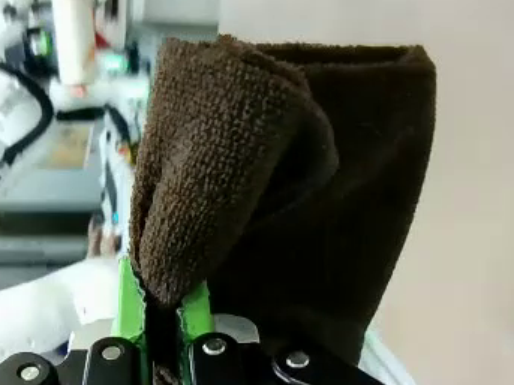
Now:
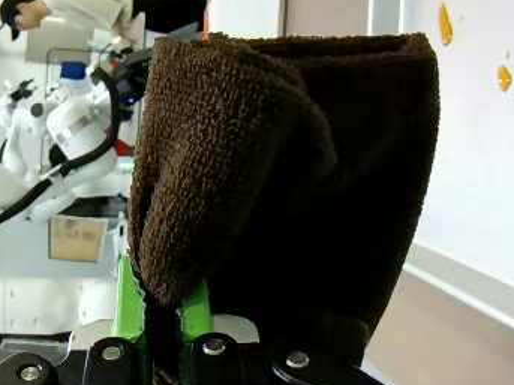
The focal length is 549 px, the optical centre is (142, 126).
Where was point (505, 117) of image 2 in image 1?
out of view
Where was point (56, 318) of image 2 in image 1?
[50, 323]
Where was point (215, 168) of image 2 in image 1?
moved
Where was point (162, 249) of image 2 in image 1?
on the gripper
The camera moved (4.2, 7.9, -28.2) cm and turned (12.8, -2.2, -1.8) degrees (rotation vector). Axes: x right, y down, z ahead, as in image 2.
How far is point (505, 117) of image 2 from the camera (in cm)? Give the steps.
Match in image 1: out of view, so can't triangulate
Depth by eye ≈ 32.0 cm
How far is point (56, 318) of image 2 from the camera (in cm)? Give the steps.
Match in image 1: (50, 323)
Lens distortion: too large to triangulate
Depth by eye ≈ 92.1 cm
